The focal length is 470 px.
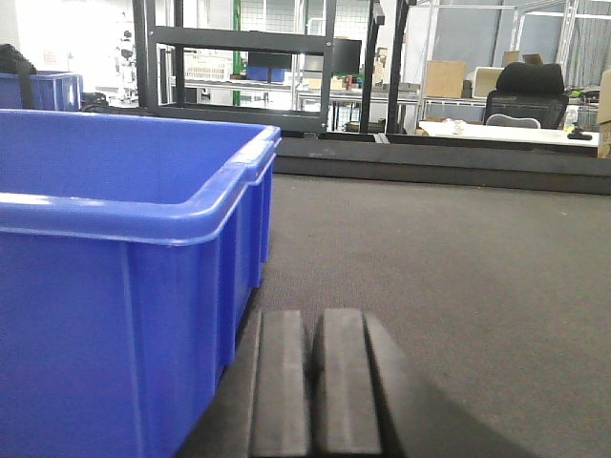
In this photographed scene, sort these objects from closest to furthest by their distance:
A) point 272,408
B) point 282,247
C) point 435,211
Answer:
point 272,408, point 282,247, point 435,211

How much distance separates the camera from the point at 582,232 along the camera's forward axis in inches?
31.41

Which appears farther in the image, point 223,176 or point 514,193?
point 514,193

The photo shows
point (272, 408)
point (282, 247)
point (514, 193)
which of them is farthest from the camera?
point (514, 193)

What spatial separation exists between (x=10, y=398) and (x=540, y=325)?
46.1cm

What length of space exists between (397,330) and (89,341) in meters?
0.297

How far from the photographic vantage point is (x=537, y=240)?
0.745 meters

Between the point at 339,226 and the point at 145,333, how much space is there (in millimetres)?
531

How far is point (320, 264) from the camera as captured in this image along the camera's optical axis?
61.1 cm

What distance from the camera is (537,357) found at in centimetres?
43.1

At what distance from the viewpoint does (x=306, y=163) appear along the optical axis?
3.606 feet

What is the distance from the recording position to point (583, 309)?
20.69 inches

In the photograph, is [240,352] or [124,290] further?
[124,290]

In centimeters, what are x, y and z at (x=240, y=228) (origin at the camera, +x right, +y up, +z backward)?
(-5.2, -1.1, -37.7)

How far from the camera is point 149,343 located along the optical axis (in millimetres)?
254

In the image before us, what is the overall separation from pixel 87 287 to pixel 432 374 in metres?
0.273

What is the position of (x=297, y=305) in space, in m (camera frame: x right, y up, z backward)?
(-0.009, -0.097, -0.502)

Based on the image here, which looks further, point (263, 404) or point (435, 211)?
point (435, 211)

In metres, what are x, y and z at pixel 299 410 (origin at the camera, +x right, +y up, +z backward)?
(-0.001, -0.032, -0.078)

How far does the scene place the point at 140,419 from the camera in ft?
0.868

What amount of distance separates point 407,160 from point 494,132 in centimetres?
181.5

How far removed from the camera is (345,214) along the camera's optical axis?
0.832 meters

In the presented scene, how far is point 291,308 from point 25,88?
1.466 m
